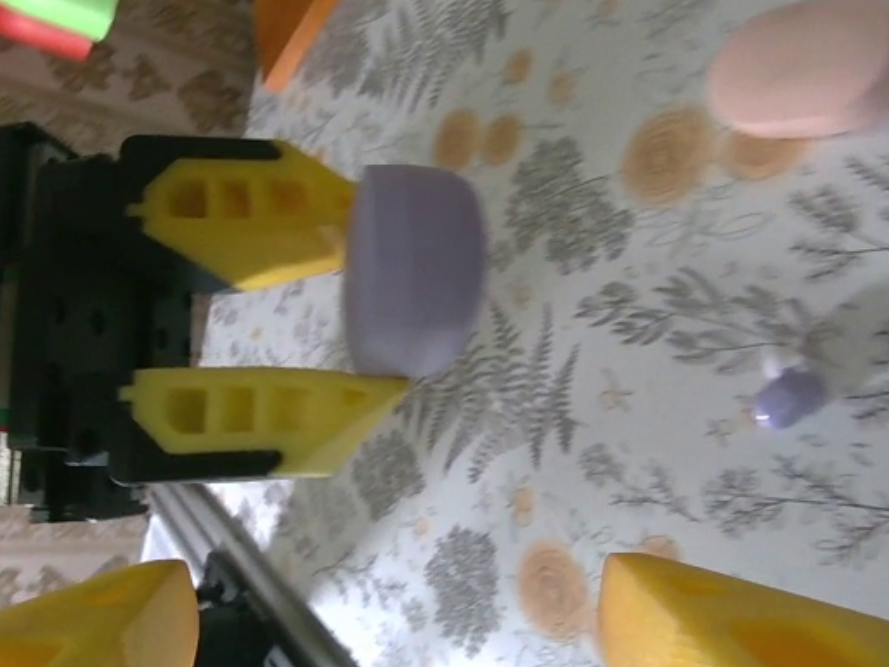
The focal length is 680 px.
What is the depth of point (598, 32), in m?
0.320
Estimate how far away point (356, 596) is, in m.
0.423
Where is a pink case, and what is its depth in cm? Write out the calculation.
Position in the image: (813, 61)
Edge pixels: (796, 2), (829, 137)
Span in pixels = √((829 − 796)² + (137 − 2)²) = 139 px
Real span ≈ 4.5 cm
Distance = focal length × real span ÷ span in pixels = 680 × 4.5 ÷ 139 = 22.0 cm
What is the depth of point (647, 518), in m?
0.267
